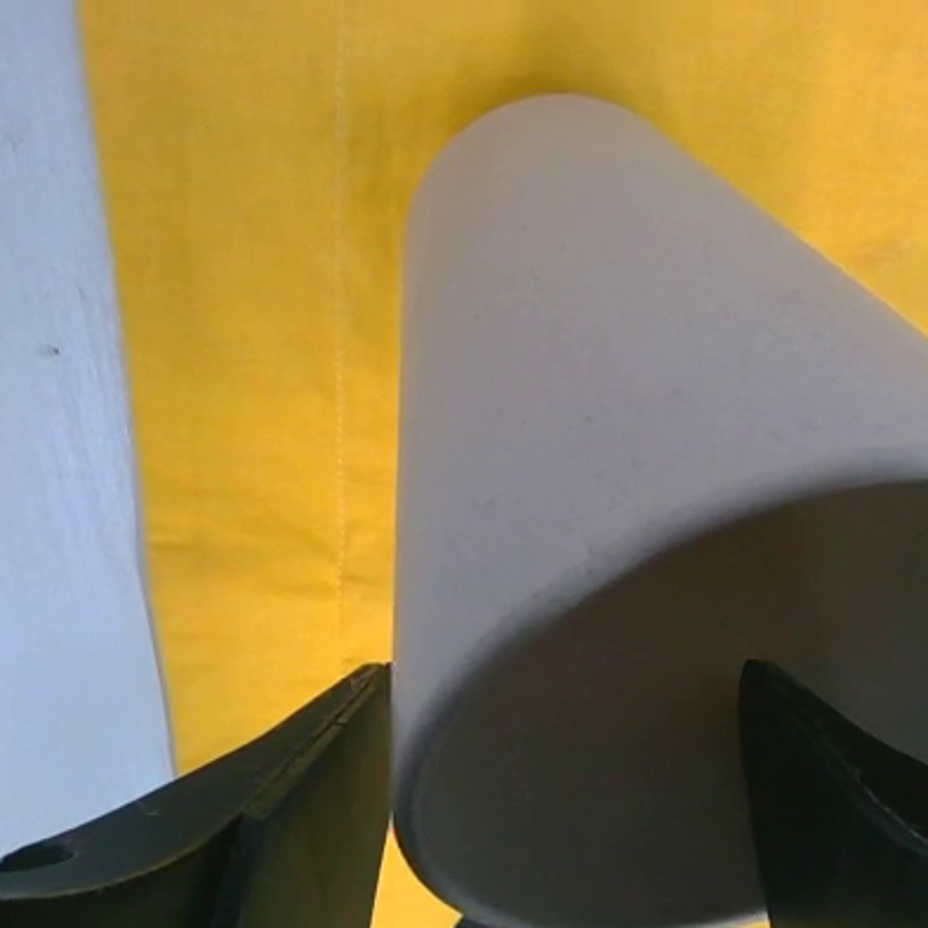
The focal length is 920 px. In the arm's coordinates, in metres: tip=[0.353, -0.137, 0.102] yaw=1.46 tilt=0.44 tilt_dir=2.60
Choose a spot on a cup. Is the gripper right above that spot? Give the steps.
Cup: at (691, 472)
Where the gripper would land: (566, 685)
Offset right in the picture ~ 0.004 m
Offset up in the picture ~ 0.054 m
Picture right, in the arm's axes = (cos(yaw), sin(yaw)) = (cos(1.46), sin(1.46)) = (0.111, 0.994)
Picture up, in the arm's axes = (-sin(yaw), cos(yaw)) = (-0.994, 0.111)
Move = offset right * picture right + offset up * picture up = 0.004 * (0.111, 0.994) + 0.054 * (-0.994, 0.111) = (-0.053, 0.010) m
Goal = tip + move = (0.353, -0.137) + (-0.053, 0.010) = (0.300, -0.127) m
Distance to move = sqrt((-0.053)**2 + 0.010**2) = 0.054 m
Lined up (within 0.02 m)? 0.054 >= 0.02, so no
